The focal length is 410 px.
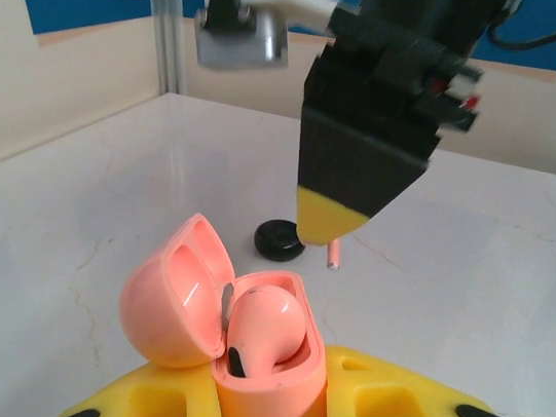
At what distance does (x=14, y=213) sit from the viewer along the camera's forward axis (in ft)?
1.33

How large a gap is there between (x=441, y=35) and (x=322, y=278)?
234 millimetres

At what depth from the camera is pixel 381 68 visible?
149mm

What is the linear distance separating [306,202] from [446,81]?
0.247 feet

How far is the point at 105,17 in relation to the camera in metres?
0.63

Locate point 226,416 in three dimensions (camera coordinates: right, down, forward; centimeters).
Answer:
(-0.9, 3.5, 6.7)

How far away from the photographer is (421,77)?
0.486ft

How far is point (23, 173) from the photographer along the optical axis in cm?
47.4

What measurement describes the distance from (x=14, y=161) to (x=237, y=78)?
412mm

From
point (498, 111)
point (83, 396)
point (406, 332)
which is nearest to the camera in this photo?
point (83, 396)

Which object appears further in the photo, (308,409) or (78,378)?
(78,378)

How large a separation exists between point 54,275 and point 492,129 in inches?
24.85

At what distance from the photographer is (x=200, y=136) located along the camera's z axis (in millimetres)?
602

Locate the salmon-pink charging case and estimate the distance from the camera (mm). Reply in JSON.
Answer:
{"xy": [274, 407], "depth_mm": 64}

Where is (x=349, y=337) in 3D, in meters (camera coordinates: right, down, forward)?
(0.054, 0.096, 0.300)

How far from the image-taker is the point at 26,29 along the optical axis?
1.700 ft

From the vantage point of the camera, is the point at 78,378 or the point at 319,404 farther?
the point at 78,378

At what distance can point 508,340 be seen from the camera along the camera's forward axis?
0.31m
